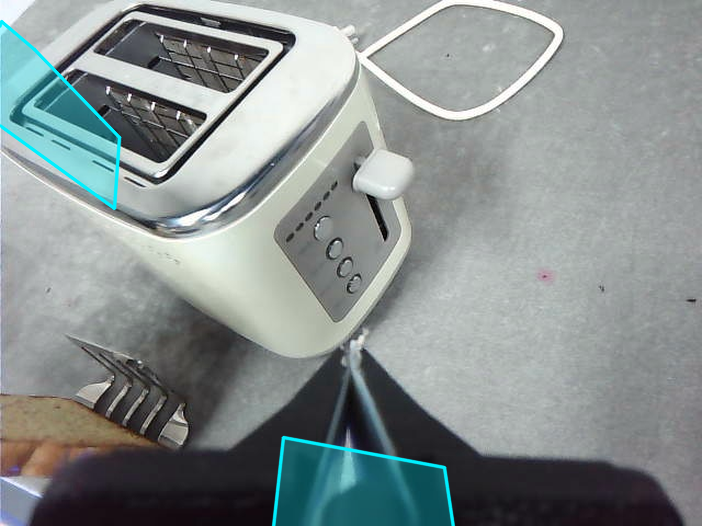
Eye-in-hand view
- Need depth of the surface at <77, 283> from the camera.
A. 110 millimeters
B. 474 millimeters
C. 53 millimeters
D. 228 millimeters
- B
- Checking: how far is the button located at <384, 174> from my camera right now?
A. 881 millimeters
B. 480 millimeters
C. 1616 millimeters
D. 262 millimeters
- D
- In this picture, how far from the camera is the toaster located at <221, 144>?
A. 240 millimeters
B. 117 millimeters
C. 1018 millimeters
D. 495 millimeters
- A
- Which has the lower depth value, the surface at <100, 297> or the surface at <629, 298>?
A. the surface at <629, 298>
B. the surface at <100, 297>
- A
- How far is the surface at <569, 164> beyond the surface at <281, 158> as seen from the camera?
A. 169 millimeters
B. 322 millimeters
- A
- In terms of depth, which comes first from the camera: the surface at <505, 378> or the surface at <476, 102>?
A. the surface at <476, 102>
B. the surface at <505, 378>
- B
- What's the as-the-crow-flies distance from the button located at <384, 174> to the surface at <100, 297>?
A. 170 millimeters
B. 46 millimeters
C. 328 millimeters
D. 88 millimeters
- C
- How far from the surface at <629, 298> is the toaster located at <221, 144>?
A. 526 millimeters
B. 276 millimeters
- B
